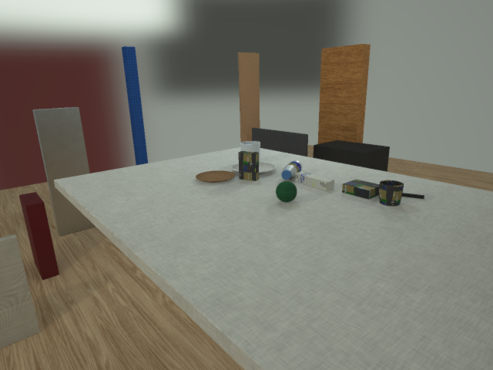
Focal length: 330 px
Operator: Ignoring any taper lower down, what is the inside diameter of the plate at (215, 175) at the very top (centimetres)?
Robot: 13.1 centimetres
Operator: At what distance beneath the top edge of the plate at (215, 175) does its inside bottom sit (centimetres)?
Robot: 0.9 centimetres
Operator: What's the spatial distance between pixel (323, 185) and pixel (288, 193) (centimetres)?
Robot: 16.7 centimetres
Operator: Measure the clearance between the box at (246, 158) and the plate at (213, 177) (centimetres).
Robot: 1.4 centimetres
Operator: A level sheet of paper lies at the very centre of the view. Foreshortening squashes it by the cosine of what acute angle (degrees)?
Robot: 73°
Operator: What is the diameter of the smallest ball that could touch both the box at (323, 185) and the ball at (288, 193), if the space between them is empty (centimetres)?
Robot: 12.0 centimetres
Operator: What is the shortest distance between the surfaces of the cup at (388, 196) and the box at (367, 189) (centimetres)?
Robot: 2.3 centimetres
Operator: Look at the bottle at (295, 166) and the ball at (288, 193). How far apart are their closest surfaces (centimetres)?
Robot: 15.2 centimetres
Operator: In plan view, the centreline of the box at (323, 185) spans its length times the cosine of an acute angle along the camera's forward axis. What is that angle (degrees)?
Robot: 33°
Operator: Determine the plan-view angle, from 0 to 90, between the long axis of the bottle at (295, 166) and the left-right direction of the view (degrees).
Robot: 66°
